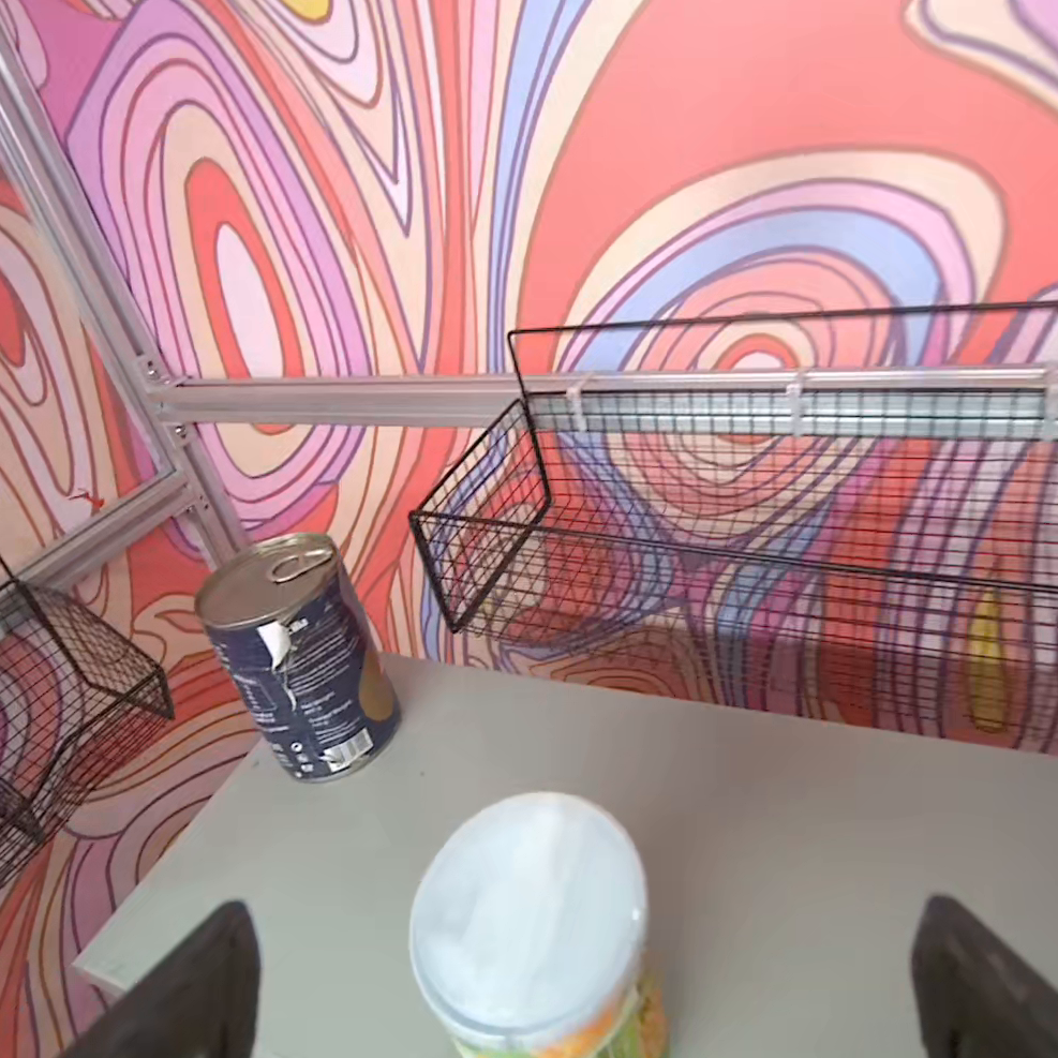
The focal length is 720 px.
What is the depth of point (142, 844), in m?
0.762
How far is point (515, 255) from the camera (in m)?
0.522
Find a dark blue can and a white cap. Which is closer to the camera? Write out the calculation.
Dark blue can: pixel (276, 607), depth: about 34.9 cm
White cap: pixel (525, 920), depth: about 21.9 cm
Compare the depths: 21.9 < 34.9
Answer: white cap
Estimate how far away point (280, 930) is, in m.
0.331
